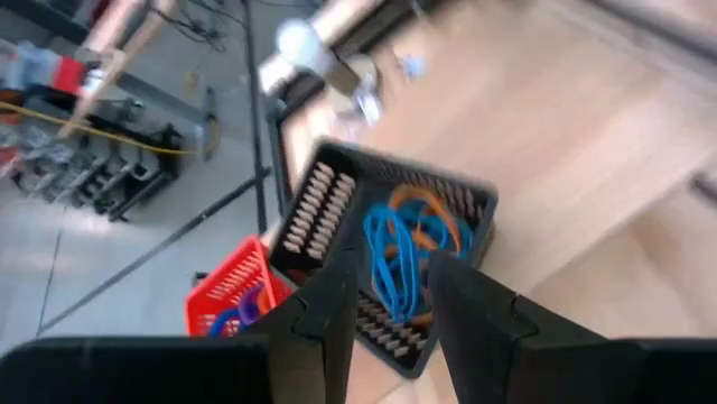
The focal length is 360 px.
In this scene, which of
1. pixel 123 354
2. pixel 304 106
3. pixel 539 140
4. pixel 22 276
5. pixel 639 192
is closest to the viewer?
pixel 123 354

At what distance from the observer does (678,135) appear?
19.7 centimetres

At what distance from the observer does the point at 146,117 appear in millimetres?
3197

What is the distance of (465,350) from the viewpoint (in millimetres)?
78

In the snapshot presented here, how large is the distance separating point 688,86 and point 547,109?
7.2 centimetres

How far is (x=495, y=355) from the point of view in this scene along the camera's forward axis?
0.07 m

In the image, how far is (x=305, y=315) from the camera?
6.7 centimetres

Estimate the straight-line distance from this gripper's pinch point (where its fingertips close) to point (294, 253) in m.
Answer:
0.20

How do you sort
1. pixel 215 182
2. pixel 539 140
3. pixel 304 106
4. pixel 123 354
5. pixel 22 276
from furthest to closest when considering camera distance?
pixel 22 276 > pixel 215 182 > pixel 304 106 > pixel 539 140 > pixel 123 354

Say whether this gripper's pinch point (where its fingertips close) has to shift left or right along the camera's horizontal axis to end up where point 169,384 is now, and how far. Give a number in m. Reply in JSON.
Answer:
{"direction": "left", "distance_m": 0.029}

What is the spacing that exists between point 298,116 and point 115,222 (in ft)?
11.10

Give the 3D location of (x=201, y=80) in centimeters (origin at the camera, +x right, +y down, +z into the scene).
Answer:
(-135.5, -105.5, 304.3)

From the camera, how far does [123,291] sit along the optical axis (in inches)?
109.21

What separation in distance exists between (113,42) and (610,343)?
2419 mm

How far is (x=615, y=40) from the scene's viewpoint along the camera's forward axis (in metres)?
0.24

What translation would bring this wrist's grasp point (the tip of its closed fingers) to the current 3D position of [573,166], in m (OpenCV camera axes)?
(0.122, -0.043, 0.115)

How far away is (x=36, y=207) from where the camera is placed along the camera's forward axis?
4.07m

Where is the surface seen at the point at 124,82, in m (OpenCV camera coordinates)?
(-1.496, -0.775, 2.268)

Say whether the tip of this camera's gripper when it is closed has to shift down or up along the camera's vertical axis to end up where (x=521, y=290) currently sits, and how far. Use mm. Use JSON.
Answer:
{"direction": "down", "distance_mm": 33}

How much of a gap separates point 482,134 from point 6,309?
5.48 m

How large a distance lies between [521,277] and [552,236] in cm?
3.2

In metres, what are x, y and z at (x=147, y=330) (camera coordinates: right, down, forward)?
(-1.434, 0.836, 2.403)

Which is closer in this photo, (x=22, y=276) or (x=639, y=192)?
(x=639, y=192)

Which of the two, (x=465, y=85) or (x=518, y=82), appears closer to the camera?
(x=518, y=82)

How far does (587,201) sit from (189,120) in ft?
9.50

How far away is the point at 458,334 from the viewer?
8.2 cm

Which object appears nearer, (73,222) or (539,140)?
(539,140)
